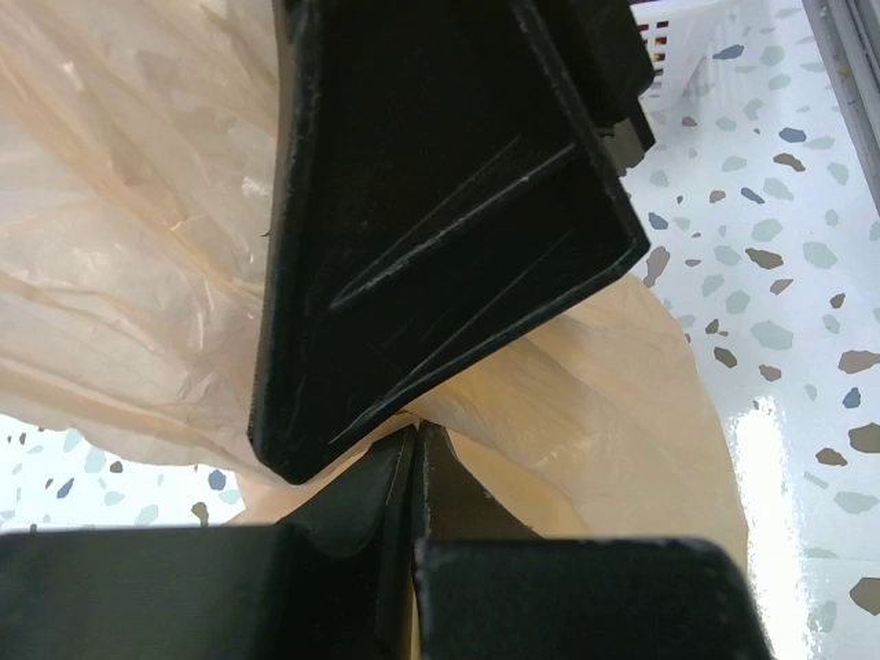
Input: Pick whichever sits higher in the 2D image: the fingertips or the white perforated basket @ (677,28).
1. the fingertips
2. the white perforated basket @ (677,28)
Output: 2.
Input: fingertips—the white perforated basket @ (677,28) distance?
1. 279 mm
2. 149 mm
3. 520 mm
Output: 1.
